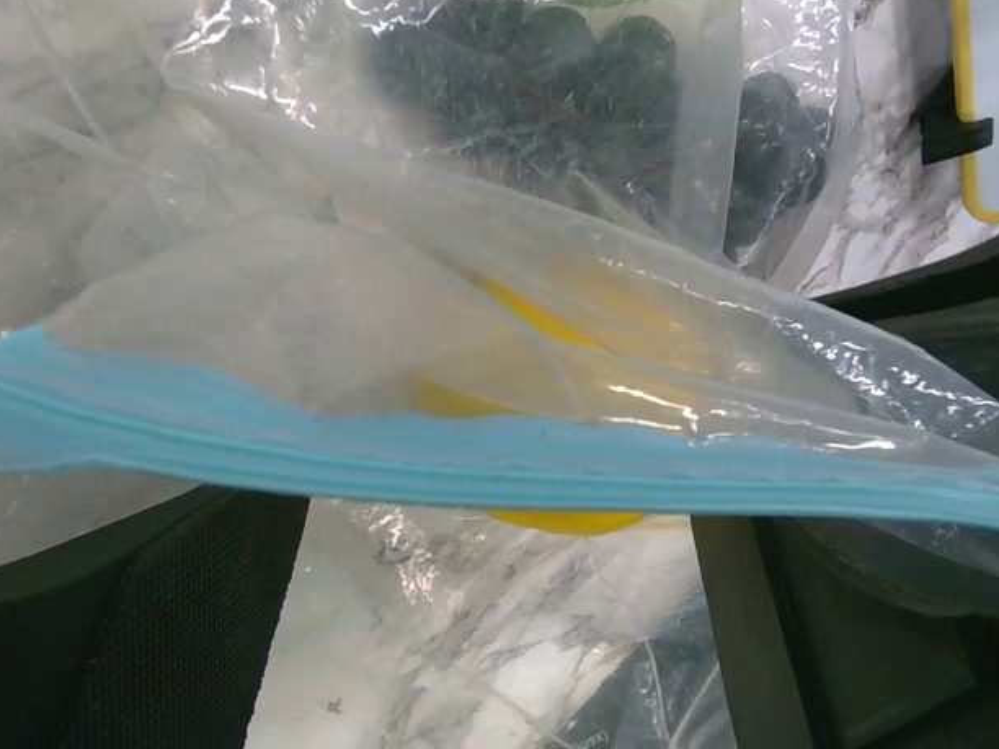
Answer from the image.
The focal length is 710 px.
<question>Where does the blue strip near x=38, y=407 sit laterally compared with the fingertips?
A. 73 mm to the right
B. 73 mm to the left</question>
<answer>B.</answer>
